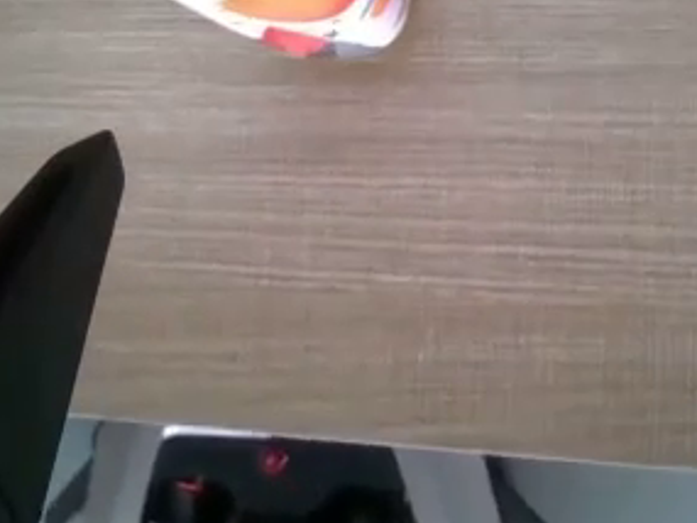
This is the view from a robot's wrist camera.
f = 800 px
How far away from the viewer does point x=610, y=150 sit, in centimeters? 28.1 cm or so.
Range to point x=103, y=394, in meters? Somewhere near 0.332 m.
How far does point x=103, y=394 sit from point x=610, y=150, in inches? Looks like 8.7 in.
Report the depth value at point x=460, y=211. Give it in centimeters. I'd say 29.5 cm.
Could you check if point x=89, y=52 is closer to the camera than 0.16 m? no
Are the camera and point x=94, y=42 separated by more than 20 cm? yes
